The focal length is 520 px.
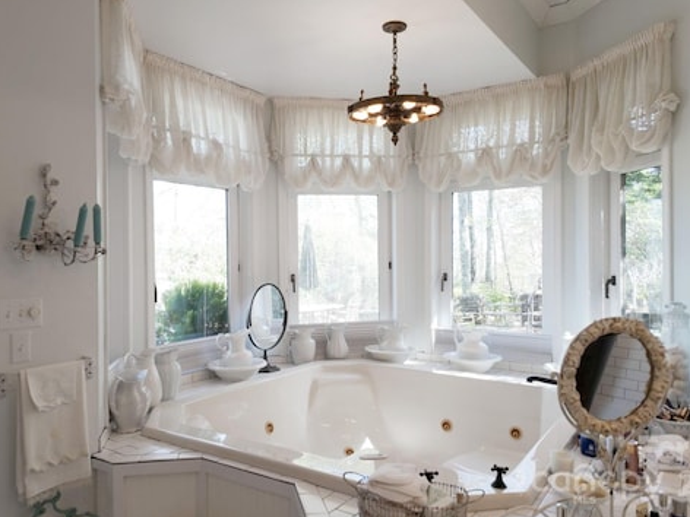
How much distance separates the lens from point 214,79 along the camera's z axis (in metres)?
3.08

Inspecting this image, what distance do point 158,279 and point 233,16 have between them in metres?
1.46

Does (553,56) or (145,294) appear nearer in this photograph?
(145,294)

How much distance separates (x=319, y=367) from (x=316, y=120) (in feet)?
5.50

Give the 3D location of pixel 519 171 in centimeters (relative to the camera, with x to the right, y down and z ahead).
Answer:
(110, -55, 338)

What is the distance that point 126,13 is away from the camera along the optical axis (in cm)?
224

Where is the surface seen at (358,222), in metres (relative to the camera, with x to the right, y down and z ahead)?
(0.10, -0.26, 3.88)

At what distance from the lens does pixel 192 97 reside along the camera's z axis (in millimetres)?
2950

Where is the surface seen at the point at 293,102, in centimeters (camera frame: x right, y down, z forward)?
(-36, -106, 356)

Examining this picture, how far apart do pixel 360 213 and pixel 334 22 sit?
63.3 inches

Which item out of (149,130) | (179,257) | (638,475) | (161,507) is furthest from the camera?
(179,257)

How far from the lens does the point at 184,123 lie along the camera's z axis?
2.88 m

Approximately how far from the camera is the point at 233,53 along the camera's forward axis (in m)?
2.79

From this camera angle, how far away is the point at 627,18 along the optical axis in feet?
9.40

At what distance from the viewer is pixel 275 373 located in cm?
326

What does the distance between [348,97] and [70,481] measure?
2.80 m

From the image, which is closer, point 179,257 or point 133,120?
point 133,120

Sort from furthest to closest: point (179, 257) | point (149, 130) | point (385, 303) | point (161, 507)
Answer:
point (385, 303) → point (179, 257) → point (149, 130) → point (161, 507)

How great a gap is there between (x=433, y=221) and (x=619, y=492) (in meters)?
2.41

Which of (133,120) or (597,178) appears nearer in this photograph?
(133,120)

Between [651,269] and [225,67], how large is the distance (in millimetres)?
2594

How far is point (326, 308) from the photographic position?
3799 mm

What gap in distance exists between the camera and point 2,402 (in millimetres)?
1794
